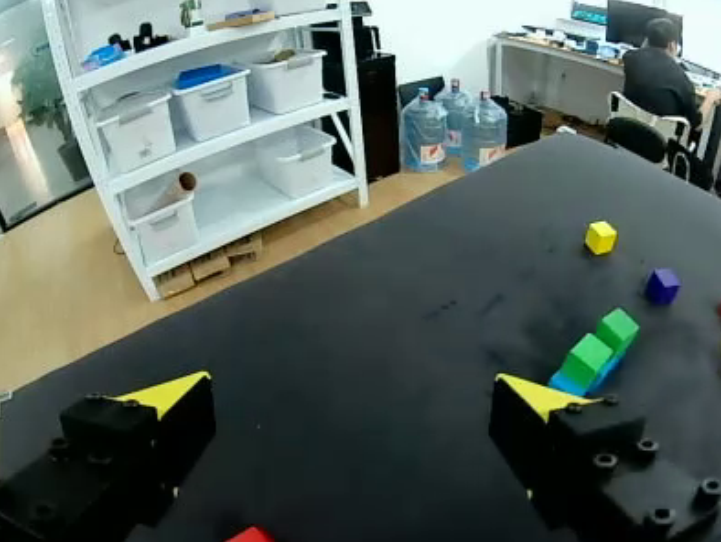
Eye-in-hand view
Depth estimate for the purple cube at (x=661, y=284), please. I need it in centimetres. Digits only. 35
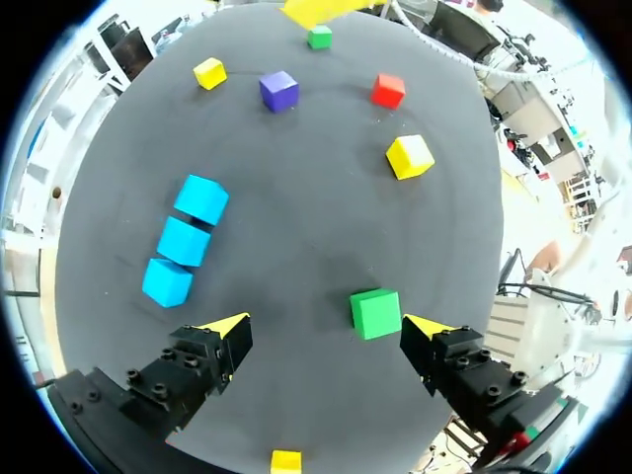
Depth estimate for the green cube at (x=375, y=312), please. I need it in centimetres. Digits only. 14
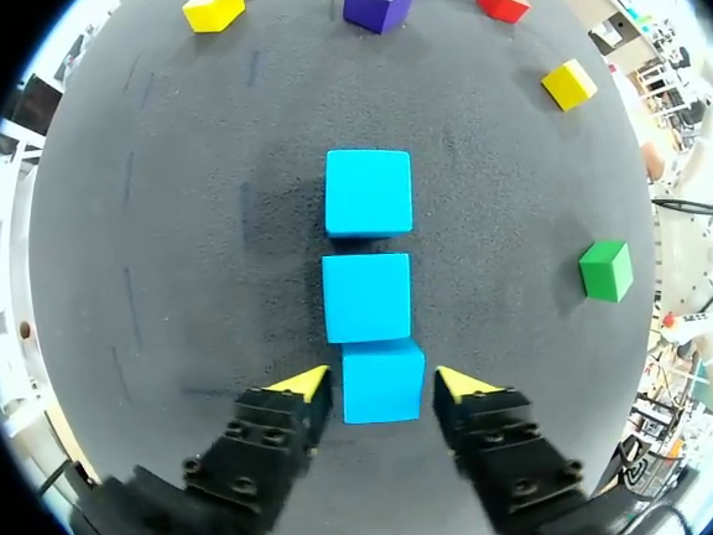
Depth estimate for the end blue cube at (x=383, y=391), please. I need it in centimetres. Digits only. 9
